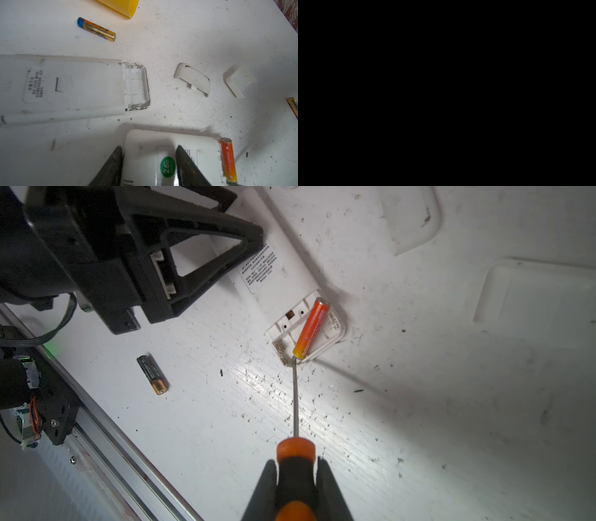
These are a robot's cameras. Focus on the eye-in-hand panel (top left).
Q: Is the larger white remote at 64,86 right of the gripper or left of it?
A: To grasp the larger white remote at 64,86, the jaws have to slide left.
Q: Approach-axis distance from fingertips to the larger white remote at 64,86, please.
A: To be level with the larger white remote at 64,86, the gripper must still advance 20 mm.
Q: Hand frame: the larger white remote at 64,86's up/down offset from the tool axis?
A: From the hand camera's perspective, the larger white remote at 64,86 is offset from the gripper centerline by 50 mm up.
